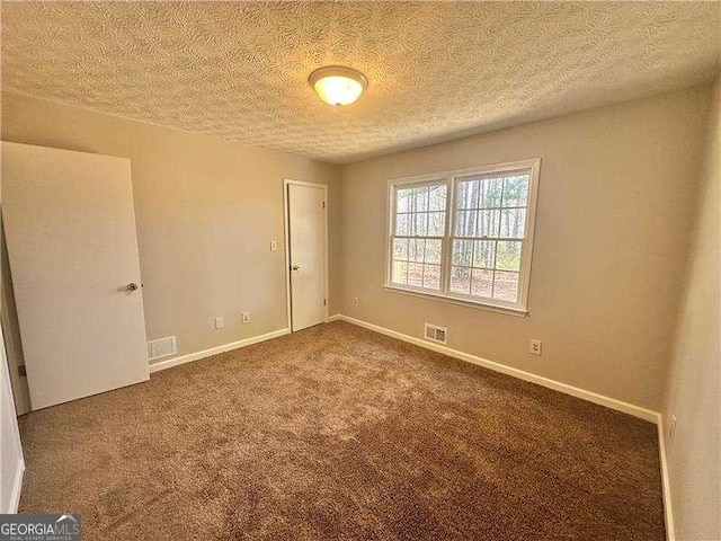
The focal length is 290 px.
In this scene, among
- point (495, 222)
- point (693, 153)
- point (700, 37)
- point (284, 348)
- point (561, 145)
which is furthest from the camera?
point (284, 348)

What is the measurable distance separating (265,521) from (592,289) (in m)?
2.66

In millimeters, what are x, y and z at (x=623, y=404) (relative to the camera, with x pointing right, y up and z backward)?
(1992, -1011, -2209)

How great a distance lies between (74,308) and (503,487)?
320 cm

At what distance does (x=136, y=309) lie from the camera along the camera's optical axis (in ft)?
8.37

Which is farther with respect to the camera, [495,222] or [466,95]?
[495,222]

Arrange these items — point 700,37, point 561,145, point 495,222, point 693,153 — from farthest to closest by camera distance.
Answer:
point 495,222, point 561,145, point 693,153, point 700,37

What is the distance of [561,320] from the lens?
246 centimetres

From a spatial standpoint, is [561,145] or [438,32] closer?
[438,32]

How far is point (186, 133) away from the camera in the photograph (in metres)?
2.81

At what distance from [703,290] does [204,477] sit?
9.00 feet

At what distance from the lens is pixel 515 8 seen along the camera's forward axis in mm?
1236

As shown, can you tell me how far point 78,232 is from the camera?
2.24 metres

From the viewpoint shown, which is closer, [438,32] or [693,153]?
[438,32]

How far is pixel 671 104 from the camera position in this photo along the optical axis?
6.24 feet

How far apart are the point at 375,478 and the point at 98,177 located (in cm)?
292

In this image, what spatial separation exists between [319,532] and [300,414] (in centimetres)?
91

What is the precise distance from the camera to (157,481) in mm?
1582

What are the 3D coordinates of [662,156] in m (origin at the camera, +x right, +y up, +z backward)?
(2.03, 0.77, -1.95)

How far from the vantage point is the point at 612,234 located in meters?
2.18

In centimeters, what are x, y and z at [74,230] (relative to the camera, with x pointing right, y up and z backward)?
(-218, 31, -223)

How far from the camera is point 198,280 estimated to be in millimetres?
3051

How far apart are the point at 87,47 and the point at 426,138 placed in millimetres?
2549
